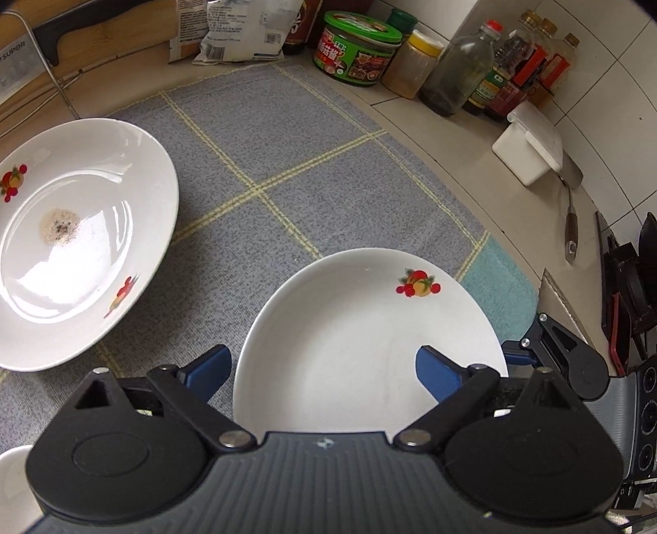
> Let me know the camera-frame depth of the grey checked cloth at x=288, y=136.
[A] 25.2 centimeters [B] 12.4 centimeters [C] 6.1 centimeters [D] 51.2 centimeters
A
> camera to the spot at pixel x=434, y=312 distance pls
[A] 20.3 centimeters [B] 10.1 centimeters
A
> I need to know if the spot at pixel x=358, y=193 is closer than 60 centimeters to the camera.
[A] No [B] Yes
B
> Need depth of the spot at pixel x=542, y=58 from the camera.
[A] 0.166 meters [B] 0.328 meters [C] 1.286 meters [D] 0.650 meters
B
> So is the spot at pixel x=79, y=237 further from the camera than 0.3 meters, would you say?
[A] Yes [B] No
B
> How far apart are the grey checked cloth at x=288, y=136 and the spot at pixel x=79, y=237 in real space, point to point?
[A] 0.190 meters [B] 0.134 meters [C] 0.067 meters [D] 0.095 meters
A
